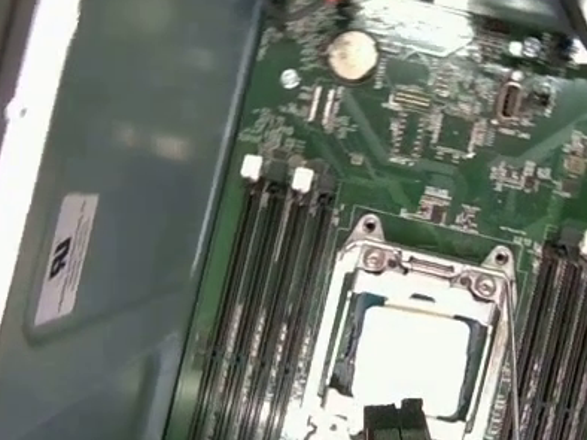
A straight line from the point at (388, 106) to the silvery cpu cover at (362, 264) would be 7 cm long.
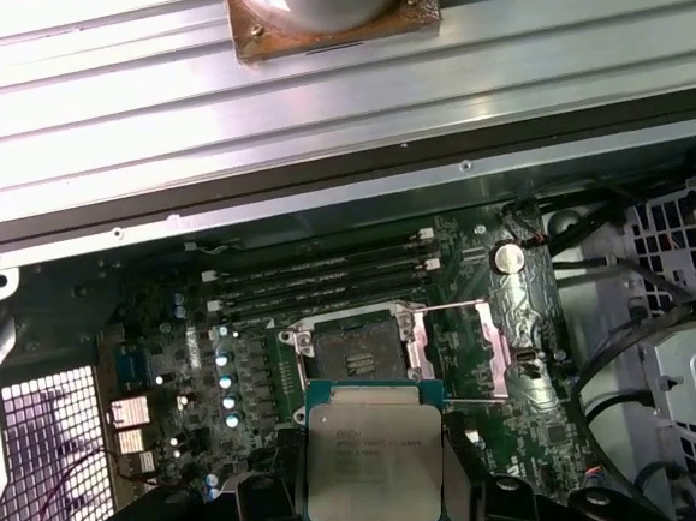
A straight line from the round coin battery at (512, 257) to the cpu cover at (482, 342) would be 6 cm long.
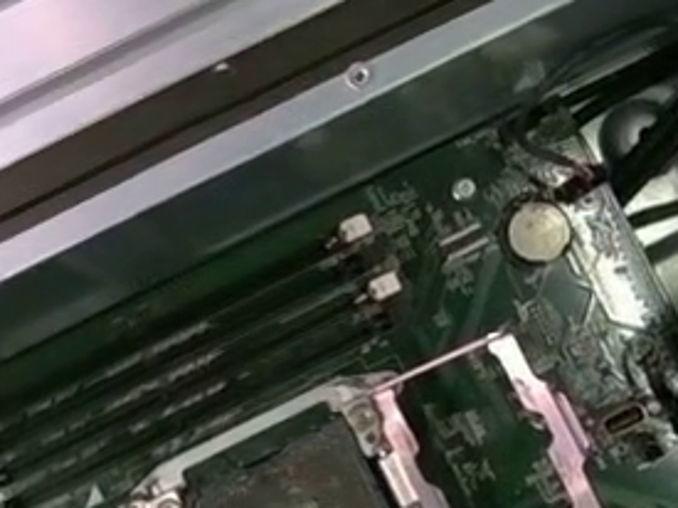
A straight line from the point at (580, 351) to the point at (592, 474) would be 4 cm long.
